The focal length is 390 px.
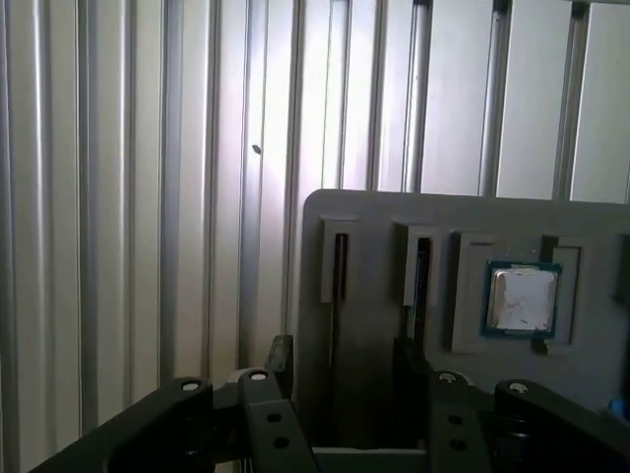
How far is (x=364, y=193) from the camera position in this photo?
0.187m

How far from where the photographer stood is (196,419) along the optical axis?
0.099 metres

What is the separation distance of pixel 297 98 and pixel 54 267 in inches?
5.78

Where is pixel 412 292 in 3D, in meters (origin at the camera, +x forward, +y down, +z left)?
(0.172, 0.022, -0.043)

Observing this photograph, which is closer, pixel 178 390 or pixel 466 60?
pixel 178 390

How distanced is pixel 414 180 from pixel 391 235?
0.031 metres

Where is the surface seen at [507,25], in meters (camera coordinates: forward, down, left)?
(0.189, -0.106, -0.094)

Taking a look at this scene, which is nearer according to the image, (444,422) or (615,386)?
(444,422)

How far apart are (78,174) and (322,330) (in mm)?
141

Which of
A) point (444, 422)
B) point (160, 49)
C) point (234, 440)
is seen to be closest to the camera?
point (444, 422)

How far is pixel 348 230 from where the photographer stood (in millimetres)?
169

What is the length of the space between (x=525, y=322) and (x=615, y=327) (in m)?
0.055

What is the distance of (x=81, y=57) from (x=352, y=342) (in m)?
0.189

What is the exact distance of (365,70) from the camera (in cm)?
18.8

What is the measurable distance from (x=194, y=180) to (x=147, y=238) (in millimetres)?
37

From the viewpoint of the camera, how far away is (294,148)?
19.1cm

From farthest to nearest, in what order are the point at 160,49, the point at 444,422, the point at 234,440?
the point at 160,49
the point at 234,440
the point at 444,422

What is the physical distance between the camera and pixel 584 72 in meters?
0.192

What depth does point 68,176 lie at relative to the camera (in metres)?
0.188

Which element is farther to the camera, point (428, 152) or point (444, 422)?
point (428, 152)

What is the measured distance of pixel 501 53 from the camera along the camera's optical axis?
19.0 centimetres

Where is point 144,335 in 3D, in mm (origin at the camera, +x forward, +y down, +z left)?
(197, 48, 87)

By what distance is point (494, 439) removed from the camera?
10.1cm
